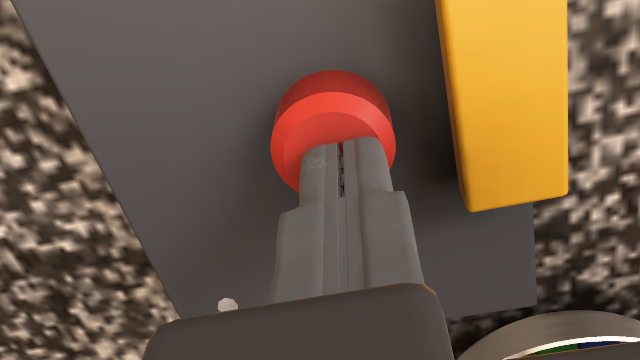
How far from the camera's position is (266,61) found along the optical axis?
160mm

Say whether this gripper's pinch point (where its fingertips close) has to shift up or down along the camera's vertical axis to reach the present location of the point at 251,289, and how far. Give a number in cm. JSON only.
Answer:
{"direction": "down", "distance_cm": 4.2}

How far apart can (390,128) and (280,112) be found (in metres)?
0.032

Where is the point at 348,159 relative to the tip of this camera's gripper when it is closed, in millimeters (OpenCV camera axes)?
(-1, -6, -17)

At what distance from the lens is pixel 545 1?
0.131 metres

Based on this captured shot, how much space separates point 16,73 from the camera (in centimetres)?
19.6

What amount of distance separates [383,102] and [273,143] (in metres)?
0.035

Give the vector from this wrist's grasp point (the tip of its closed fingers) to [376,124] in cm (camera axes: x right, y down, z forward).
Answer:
(0.7, -1.6, -0.9)

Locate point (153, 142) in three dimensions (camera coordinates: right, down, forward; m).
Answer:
(-0.054, -0.012, 0.175)

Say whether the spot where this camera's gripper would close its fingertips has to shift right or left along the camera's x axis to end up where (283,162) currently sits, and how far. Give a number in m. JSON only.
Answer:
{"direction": "left", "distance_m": 0.019}

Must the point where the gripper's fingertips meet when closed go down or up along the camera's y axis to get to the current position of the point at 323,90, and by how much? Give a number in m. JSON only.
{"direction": "up", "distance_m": 0.025}

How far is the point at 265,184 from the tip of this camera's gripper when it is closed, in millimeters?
37

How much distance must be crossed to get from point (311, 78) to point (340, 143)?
22 mm

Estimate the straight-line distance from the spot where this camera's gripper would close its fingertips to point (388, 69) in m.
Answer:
0.035

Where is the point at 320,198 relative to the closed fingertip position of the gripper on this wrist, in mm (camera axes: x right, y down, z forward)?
(-9, 4, -30)

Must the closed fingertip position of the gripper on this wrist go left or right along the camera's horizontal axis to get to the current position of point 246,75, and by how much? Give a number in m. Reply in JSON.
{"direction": "left", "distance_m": 0.031}

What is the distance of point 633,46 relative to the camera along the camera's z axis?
0.186m

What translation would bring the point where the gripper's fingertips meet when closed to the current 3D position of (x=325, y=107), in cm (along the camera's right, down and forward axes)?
(-0.7, -2.0, -1.1)

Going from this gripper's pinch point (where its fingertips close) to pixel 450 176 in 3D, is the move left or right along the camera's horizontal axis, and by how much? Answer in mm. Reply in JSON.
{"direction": "right", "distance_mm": 34}

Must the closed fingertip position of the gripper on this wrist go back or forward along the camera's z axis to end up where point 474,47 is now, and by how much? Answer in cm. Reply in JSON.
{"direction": "back", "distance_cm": 2.1}
